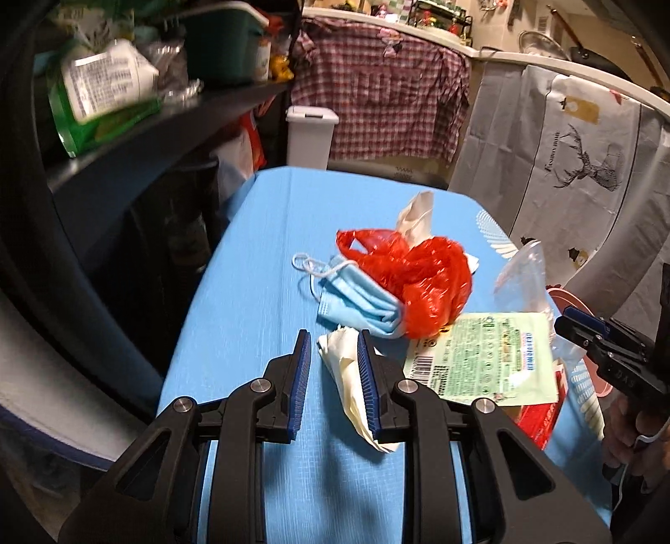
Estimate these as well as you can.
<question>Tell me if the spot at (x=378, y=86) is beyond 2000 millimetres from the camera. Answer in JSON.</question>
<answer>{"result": false}</answer>
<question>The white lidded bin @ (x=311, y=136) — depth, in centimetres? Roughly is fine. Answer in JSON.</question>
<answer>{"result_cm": 87}</answer>
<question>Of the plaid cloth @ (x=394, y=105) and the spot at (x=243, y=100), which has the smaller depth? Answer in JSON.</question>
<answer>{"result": "spot at (x=243, y=100)"}</answer>
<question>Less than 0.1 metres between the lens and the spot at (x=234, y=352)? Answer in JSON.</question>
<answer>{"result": false}</answer>
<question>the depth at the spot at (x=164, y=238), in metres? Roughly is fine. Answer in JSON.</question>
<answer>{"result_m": 0.36}</answer>
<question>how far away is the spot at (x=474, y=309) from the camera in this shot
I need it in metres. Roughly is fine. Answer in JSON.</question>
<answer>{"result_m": 0.26}</answer>
